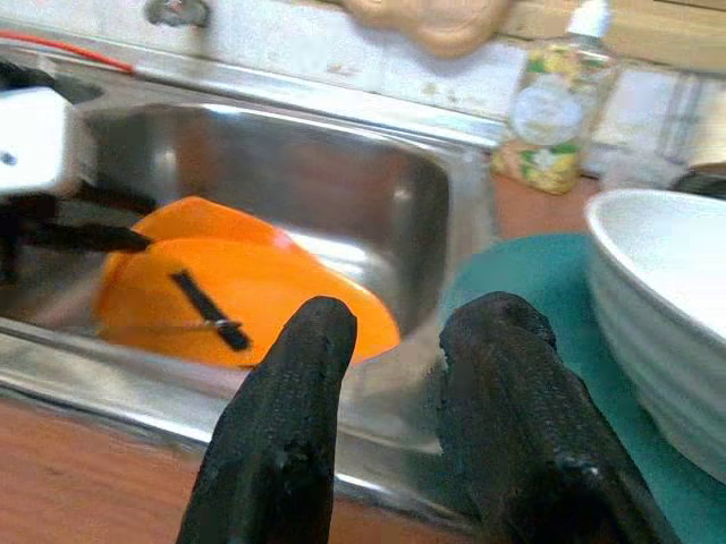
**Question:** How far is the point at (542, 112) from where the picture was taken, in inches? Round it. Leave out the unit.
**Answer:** 16

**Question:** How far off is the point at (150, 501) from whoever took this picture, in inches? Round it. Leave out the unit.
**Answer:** 5

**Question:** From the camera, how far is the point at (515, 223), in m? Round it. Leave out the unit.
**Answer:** 0.35

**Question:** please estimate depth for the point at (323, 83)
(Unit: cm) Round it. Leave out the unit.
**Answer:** 56

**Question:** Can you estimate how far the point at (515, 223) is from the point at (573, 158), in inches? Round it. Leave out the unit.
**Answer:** 4

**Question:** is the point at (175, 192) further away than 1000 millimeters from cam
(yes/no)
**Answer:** no

